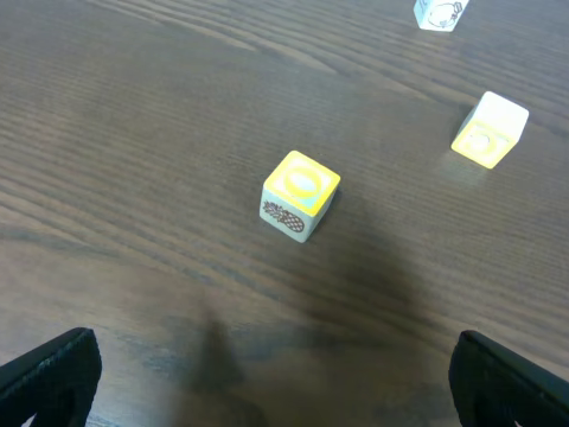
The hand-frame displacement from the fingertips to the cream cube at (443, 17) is 14 cm right, 8 cm up and 28 cm forward.
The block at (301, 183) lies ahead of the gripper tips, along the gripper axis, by 11 cm.
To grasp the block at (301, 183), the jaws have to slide right.
